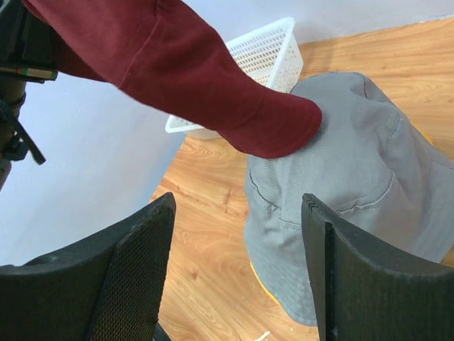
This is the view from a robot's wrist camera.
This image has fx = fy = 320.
Q1. With the grey hat @ (368, 164) as reference, answer right or left: where is the brim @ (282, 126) in the image?
A1. left

Q2. Compared to the red hat @ (134, 40), is the grey hat @ (368, 164) more to the left or to the right in this photo?
A2. right

Q3. Which is it in the photo: is the red hat @ (134, 40) up or down from the grey hat @ (368, 164)?
A3. up

Q4. As seen in the frame, should the brim be carried up or down to reach the red hat @ (134, 40)?
A4. up

